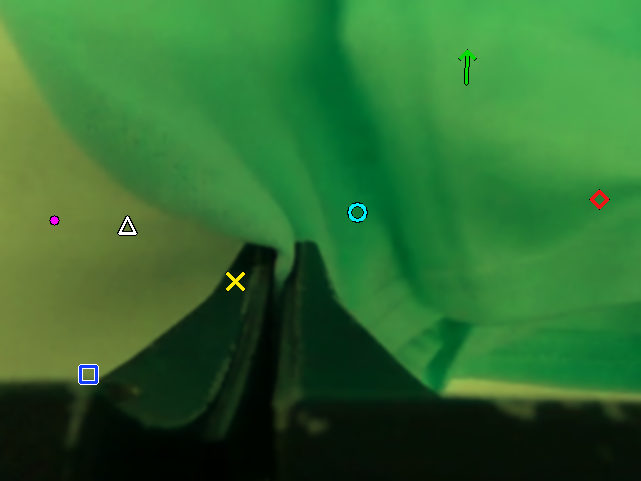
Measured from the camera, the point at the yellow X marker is 11.7 centimetres away.
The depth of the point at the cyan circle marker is 18.1 centimetres.
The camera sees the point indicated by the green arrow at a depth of 16.8 centimetres.
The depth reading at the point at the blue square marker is 20.8 centimetres.
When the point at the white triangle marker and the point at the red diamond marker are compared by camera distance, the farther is the point at the white triangle marker.
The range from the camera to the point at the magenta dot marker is 19.2 centimetres.
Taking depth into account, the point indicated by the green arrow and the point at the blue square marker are 13.4 centimetres apart.
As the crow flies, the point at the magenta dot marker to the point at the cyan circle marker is 8.0 centimetres.
